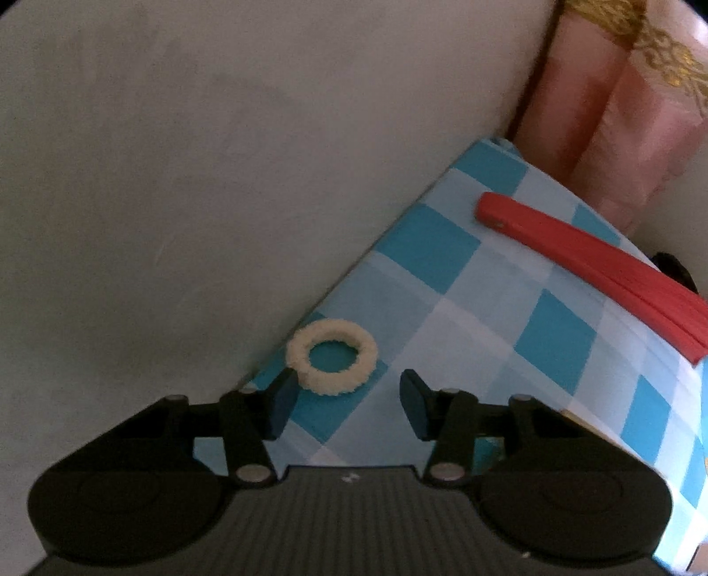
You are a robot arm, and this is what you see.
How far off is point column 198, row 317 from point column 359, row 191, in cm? 9.1
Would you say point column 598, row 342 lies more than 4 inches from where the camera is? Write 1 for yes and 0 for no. 1
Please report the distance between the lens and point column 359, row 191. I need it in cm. 14.9
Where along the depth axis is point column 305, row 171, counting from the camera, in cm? 10.6
